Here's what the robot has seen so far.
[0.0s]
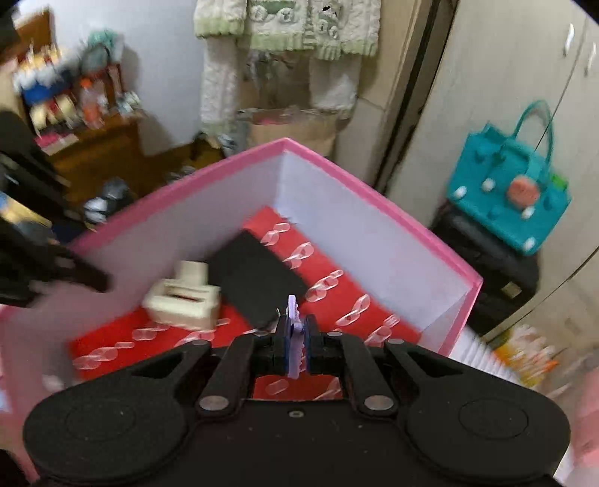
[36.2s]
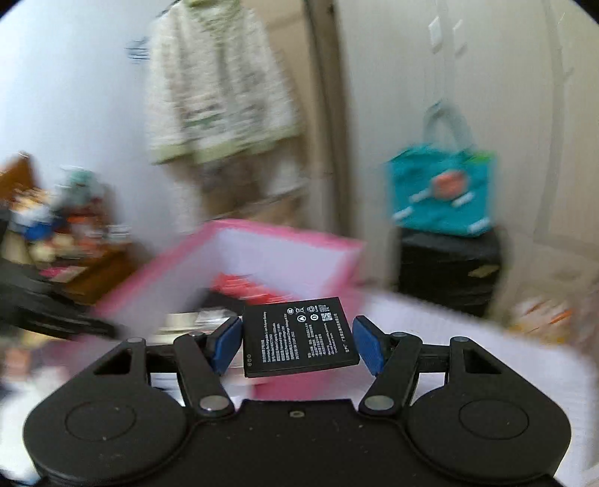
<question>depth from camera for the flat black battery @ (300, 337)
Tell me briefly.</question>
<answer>That's 4.8 inches.</answer>
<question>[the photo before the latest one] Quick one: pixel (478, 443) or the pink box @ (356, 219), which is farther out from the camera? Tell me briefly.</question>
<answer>The pink box @ (356, 219) sits farther back.</answer>
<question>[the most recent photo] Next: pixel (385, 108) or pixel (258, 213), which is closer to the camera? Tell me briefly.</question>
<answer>It's pixel (385, 108).</answer>
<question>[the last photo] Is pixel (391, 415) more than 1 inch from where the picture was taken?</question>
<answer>yes</answer>
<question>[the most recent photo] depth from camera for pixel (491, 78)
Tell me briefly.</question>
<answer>20.5 inches or so.</answer>
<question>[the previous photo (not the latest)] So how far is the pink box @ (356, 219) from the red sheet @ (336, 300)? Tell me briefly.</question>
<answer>3.0 inches</answer>
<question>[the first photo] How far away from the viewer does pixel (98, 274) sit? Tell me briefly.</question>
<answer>Roughly 6.1 inches from the viewpoint.</answer>
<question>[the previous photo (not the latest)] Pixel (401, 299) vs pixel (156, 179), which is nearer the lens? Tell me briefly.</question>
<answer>The nearer one is pixel (401, 299).</answer>
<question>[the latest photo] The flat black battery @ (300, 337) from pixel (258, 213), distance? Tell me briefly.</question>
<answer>roughly 41.4 inches</answer>
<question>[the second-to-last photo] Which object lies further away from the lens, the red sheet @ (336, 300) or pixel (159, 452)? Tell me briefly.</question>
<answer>It's the red sheet @ (336, 300).</answer>
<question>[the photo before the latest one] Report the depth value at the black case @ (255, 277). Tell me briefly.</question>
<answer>Its depth is about 9.3 inches.</answer>
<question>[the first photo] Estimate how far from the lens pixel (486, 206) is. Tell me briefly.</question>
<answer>The camera is 22.4 inches from pixel (486, 206).</answer>
